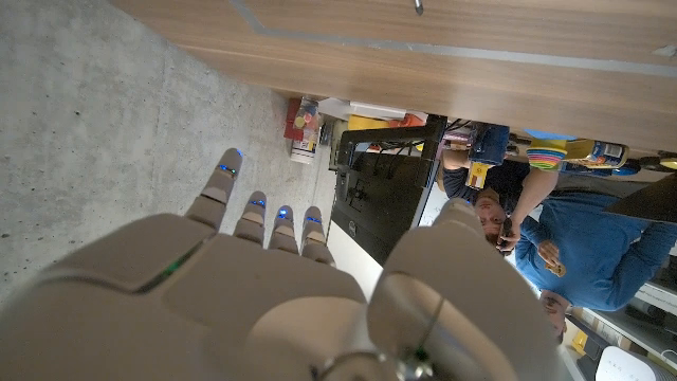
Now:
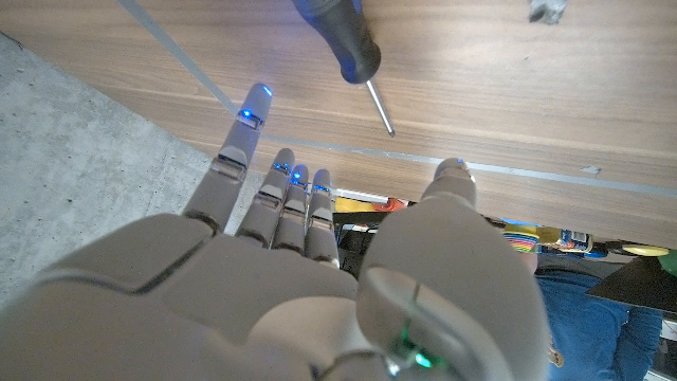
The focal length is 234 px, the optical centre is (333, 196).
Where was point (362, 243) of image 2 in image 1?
[375, 165]
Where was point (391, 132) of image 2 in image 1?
[419, 11]
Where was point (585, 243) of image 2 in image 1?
[618, 159]
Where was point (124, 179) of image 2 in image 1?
[126, 91]
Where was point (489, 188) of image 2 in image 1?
[523, 89]
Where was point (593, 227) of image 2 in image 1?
[640, 135]
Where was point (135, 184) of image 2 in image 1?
[139, 98]
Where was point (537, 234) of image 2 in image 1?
[566, 149]
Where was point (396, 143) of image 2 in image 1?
[422, 28]
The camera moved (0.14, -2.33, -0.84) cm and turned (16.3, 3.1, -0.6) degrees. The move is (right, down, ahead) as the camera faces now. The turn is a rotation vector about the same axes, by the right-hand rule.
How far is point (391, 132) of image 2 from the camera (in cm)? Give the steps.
Same point in image 1: (419, 11)
Lens distortion: small, but non-square pixels can throw off triangulation
Depth by eye: about 26.2 cm
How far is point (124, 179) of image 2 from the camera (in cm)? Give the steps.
Same point in image 1: (126, 91)
Lens distortion: small, but non-square pixels can throw off triangulation
Depth by eye: about 40.0 cm
